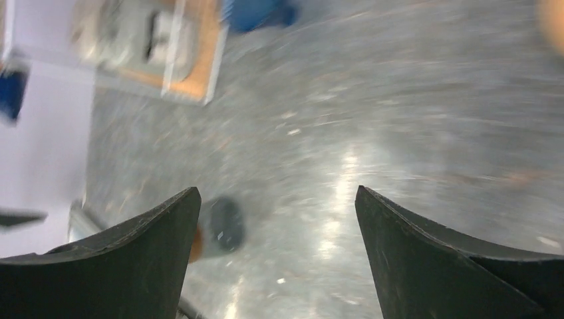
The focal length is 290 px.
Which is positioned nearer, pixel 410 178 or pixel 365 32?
pixel 410 178

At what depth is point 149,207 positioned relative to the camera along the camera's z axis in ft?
1.891

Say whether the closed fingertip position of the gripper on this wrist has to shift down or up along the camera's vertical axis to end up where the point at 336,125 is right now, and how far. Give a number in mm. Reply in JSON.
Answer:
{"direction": "up", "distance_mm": 58}

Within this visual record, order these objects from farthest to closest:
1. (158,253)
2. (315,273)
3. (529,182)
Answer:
(315,273)
(529,182)
(158,253)

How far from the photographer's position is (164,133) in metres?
0.538

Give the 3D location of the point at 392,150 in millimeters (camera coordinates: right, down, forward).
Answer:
(118, -10, 303)

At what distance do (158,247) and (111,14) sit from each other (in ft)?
1.364

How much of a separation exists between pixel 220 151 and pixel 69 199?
0.625 m

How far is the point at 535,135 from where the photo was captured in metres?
0.237

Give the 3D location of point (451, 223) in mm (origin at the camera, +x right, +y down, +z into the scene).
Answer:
(164, 61, 273)

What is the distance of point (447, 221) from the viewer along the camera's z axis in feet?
0.902

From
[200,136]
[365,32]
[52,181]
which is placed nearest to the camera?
[365,32]

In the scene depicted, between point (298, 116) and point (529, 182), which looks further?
point (298, 116)

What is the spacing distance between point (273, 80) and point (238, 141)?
0.344 feet

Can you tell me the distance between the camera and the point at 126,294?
0.080 metres

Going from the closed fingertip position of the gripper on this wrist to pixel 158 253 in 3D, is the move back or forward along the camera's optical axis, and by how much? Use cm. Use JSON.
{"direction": "back", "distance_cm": 4.9}

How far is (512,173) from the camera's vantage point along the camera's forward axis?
0.807 feet

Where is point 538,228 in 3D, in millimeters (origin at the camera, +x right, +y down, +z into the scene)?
(215, 58, 237)

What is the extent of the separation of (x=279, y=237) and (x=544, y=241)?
273 millimetres

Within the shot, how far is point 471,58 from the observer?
0.853 feet

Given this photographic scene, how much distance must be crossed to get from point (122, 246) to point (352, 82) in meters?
0.298

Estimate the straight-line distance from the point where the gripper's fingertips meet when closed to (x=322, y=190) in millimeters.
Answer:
210

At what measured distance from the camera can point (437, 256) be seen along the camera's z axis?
0.244 feet

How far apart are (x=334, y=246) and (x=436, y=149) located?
0.519 feet

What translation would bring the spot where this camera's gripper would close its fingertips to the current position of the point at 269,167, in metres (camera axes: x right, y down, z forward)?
(-0.013, -0.007, 0.248)

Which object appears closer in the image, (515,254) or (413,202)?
(515,254)

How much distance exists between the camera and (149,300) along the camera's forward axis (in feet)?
0.309
